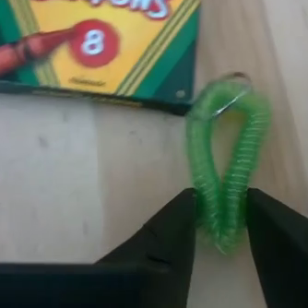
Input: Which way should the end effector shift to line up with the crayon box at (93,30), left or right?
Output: Left.
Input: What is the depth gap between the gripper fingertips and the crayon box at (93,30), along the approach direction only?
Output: Roughly 0.4 in.
